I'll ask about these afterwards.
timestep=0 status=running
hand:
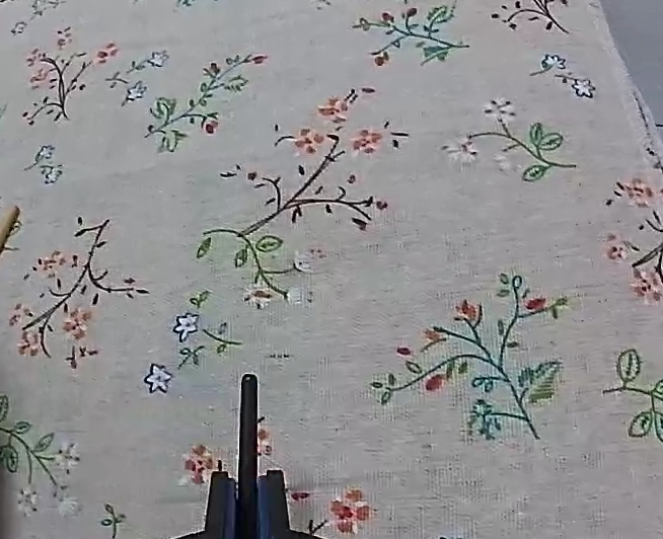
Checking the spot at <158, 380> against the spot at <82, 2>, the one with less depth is the spot at <158, 380>.
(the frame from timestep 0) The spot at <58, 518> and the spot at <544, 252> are 17 centimeters apart.
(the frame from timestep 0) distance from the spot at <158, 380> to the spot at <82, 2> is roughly 20 centimeters
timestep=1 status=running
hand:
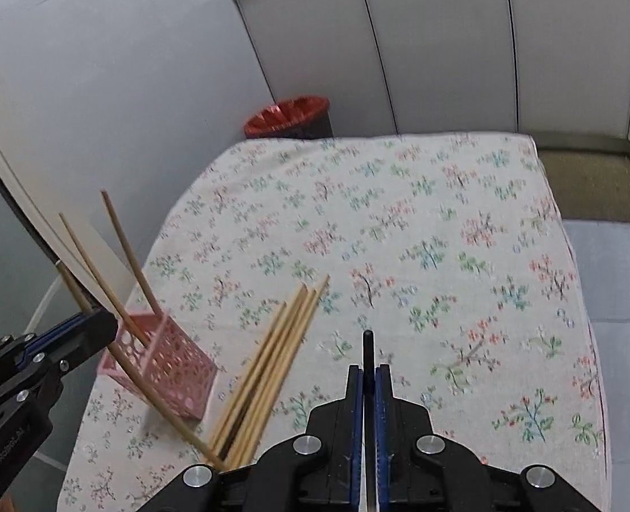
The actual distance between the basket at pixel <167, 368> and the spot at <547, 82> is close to 112 centimeters.
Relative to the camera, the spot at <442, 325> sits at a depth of 31 centimeters.
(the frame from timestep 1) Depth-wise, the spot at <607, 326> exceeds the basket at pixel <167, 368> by 20 centimeters.
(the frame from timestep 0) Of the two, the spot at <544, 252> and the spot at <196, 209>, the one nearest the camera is the spot at <544, 252>.
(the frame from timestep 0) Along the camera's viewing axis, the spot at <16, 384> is 19 centimeters out.
